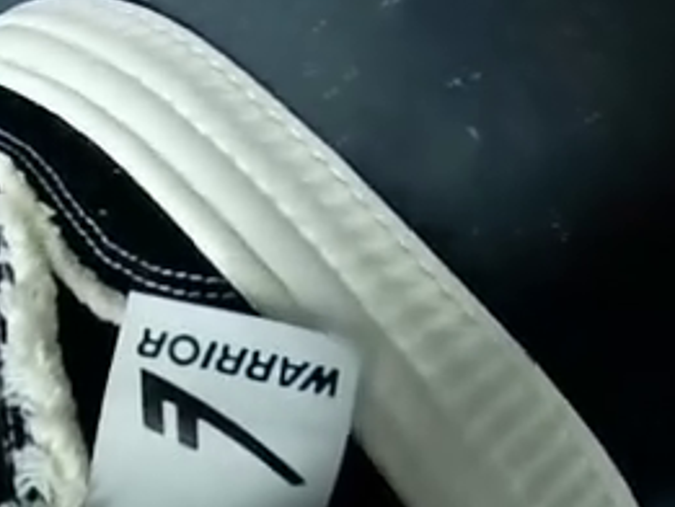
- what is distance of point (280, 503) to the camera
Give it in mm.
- 72 mm
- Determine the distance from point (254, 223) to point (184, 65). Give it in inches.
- 1.5 in
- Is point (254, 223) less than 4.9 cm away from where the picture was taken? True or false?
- false
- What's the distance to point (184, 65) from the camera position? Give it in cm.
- 10.4 cm
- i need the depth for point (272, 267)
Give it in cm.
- 8.8 cm
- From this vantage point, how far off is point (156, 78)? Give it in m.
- 0.102 m
